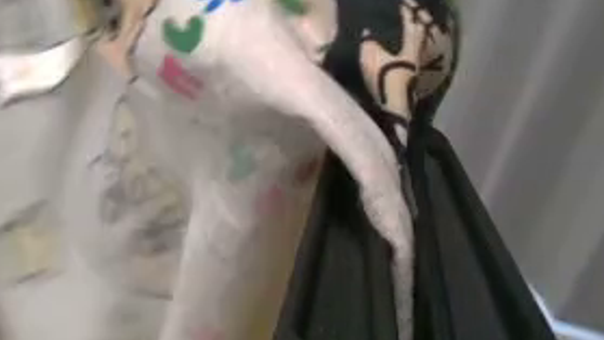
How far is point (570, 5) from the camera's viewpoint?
1300mm

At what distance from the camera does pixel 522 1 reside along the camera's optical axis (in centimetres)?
136.7

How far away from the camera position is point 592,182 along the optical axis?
136.7 cm

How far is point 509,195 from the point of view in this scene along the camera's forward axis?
59.06 inches

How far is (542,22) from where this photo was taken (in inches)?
53.13

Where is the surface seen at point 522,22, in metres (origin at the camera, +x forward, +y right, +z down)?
(1.379, 0.437, -0.295)

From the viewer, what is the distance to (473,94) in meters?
1.506

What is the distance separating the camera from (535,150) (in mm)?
1433

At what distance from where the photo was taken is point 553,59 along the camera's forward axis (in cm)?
135.2

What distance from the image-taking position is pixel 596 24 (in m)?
1.274
